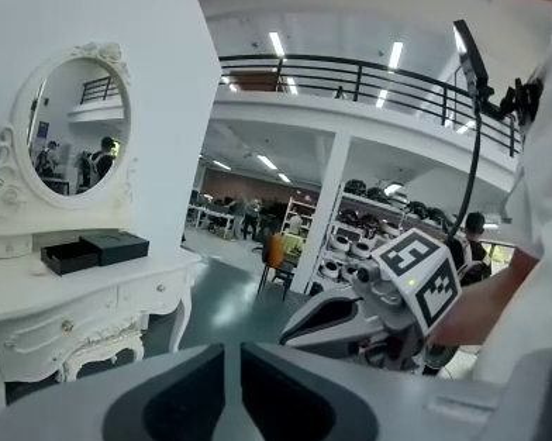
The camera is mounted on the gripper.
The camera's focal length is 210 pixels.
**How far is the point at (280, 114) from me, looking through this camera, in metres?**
About 3.178 metres

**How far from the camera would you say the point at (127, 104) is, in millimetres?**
About 787 millimetres

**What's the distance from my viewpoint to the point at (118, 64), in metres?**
About 0.658 metres

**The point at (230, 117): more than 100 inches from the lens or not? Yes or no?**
Yes

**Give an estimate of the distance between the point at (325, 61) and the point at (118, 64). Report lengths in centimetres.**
About 339.9 centimetres

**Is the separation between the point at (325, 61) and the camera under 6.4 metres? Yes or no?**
Yes

